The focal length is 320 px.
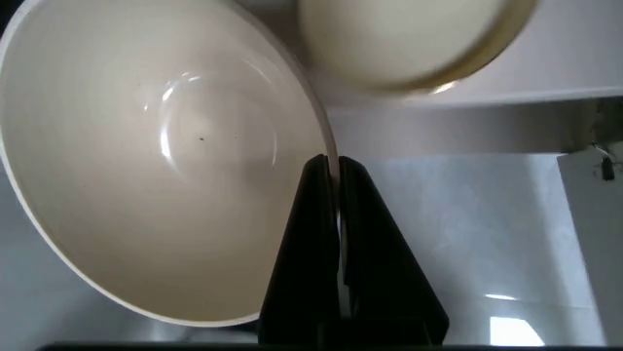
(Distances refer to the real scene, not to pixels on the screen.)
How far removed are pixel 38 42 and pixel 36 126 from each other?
0.041m

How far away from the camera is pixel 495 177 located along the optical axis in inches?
21.90

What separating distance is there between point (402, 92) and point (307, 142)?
12.0 cm

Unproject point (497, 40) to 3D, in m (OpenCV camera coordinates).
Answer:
(0.126, -0.090, 0.214)

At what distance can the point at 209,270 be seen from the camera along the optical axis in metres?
0.167

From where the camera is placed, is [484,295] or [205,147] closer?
[205,147]

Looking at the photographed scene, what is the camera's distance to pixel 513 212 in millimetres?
553

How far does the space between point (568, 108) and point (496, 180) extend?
0.178 metres

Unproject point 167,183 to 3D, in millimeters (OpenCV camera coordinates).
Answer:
(-83, 6, 185)

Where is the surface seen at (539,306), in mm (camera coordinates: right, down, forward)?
(399, 232, 550)

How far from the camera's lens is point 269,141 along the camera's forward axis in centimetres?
16.9

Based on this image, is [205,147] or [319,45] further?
[319,45]

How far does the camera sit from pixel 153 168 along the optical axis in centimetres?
18.3

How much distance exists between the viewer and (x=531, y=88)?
0.208 m

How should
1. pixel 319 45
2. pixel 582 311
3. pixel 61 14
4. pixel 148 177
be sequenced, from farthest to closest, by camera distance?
pixel 582 311 → pixel 319 45 → pixel 148 177 → pixel 61 14

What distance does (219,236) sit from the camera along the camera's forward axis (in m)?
0.177

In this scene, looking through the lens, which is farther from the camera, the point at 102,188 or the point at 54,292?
the point at 54,292

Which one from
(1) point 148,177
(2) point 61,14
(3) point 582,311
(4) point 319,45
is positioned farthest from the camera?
(3) point 582,311

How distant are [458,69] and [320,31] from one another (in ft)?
0.364

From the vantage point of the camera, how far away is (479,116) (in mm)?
466

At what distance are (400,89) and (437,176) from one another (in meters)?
0.395

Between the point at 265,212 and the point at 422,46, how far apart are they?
169mm

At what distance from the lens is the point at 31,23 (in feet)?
0.426
